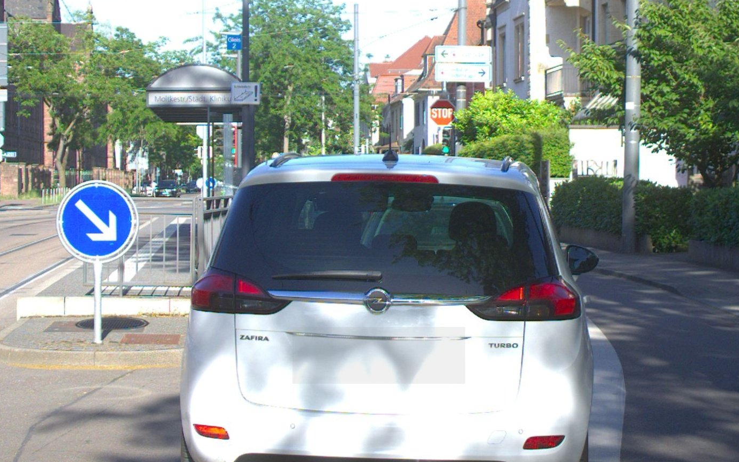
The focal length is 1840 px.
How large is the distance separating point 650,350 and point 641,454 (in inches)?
246

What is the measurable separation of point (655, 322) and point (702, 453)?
9371 mm

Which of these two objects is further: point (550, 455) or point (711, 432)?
point (711, 432)

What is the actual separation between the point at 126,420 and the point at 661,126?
93.3 ft

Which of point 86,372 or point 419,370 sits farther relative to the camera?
point 86,372

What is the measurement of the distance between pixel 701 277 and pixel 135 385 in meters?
15.5

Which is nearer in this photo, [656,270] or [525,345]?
[525,345]

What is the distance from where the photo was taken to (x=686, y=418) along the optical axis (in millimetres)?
12285

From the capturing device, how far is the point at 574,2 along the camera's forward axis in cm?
6601

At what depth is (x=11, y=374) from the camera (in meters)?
13.9

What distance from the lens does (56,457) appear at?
987 centimetres

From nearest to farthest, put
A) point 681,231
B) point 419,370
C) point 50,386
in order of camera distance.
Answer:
point 419,370
point 50,386
point 681,231

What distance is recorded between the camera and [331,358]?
24.7 feet

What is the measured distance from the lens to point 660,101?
117 ft

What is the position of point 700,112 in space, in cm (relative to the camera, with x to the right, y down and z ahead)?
(616, -218, 3424)

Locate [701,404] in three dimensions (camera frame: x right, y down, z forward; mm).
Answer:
(2328, 1207, 12950)

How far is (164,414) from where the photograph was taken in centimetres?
1167

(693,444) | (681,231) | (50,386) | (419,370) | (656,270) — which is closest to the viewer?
(419,370)

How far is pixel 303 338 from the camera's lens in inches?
299

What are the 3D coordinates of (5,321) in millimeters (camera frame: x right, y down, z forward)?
(-3746, 927, 18828)

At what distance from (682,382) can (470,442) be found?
715cm

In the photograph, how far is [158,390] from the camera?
12.9 meters

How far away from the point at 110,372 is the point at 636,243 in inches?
926
